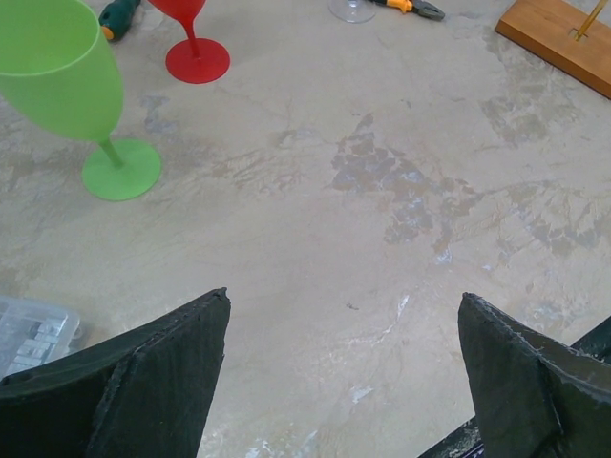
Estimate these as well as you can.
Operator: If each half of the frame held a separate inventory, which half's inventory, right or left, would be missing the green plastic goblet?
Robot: Right
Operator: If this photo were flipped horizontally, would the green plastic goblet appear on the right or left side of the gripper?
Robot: Right
